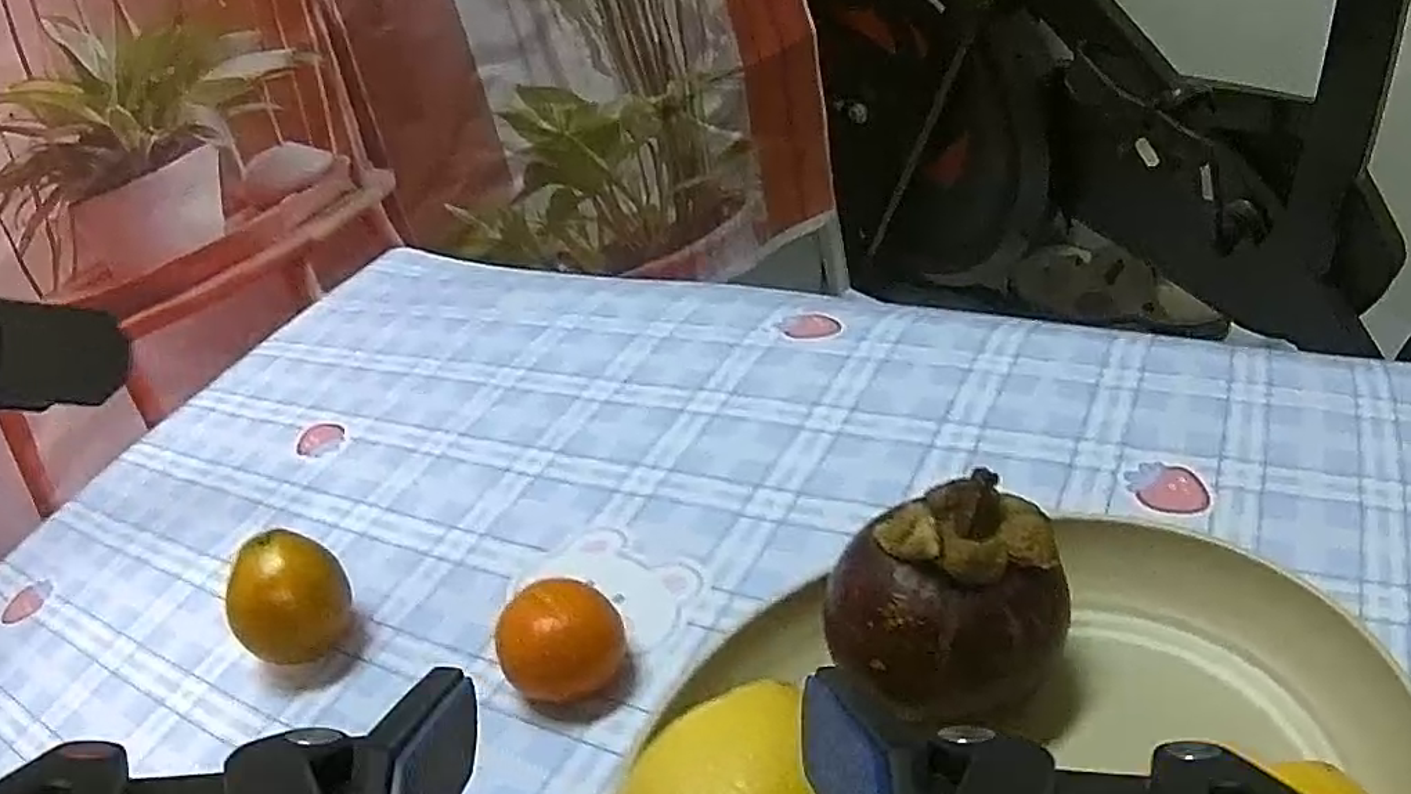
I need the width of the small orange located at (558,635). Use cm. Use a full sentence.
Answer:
The span of the small orange located at (558,635) from edge to edge is 3.6 cm.
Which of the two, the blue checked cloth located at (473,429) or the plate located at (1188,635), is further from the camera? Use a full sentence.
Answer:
In terms of distance to the camera, between the blue checked cloth located at (473,429) and the plate located at (1188,635) the larger belongs to the blue checked cloth.
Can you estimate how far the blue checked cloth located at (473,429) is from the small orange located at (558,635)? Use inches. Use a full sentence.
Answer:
The direct distance between the small orange located at (558,635) and the blue checked cloth located at (473,429) works out to 6.5 in.
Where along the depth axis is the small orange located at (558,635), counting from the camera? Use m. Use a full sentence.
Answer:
The small orange located at (558,635) appears at a camera distance of 0.279 m.
